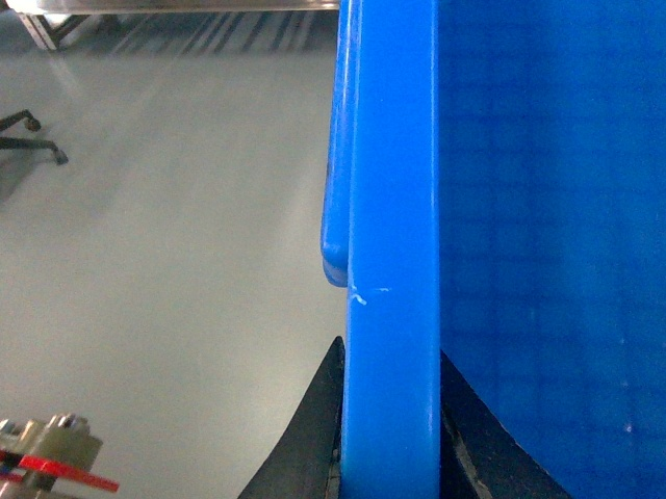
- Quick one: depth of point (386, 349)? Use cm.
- Approximately 6.7 centimeters.
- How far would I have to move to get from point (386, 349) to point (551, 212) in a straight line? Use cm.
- Roughly 19.4 centimeters.
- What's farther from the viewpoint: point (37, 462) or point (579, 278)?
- I'd go with point (37, 462).
